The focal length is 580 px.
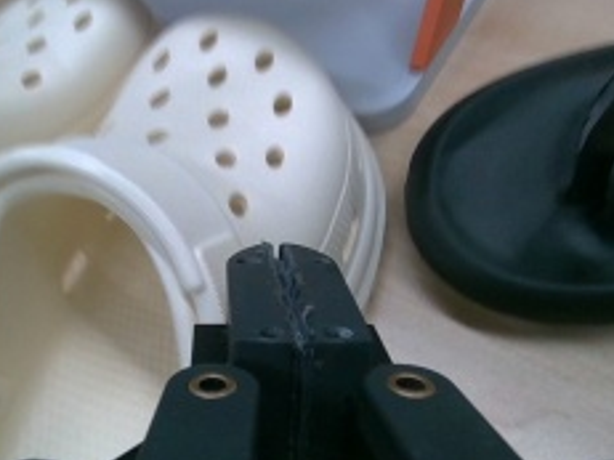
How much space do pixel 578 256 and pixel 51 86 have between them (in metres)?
0.197

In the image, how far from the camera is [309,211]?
16.9 centimetres

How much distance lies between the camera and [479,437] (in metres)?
0.064

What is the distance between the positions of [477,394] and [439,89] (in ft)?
0.459

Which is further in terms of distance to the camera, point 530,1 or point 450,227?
point 530,1

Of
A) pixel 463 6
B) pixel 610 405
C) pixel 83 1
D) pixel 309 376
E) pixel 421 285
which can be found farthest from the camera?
pixel 463 6

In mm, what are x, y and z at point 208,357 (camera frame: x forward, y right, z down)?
(84, -15, 19)

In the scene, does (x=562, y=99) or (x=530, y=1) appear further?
(x=530, y=1)

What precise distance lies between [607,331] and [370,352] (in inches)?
5.76

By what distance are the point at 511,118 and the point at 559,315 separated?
0.078 m

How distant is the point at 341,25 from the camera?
0.290 meters

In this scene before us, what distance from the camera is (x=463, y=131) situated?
0.736 ft

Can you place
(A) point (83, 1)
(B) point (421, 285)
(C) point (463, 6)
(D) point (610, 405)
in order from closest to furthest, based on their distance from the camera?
(D) point (610, 405)
(B) point (421, 285)
(A) point (83, 1)
(C) point (463, 6)

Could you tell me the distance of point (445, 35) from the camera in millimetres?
265

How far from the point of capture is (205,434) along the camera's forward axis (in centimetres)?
6.2

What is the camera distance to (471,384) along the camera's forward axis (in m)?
0.192

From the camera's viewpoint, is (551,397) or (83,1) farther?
(83,1)

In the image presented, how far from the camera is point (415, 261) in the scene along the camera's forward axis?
221 mm

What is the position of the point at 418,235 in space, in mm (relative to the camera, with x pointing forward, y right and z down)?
(206, 38, 2)

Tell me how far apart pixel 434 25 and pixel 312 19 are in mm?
71

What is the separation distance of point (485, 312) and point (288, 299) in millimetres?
132

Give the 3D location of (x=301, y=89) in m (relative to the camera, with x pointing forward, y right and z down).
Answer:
(0.188, -0.002, -0.045)

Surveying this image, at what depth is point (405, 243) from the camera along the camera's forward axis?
22.6 cm
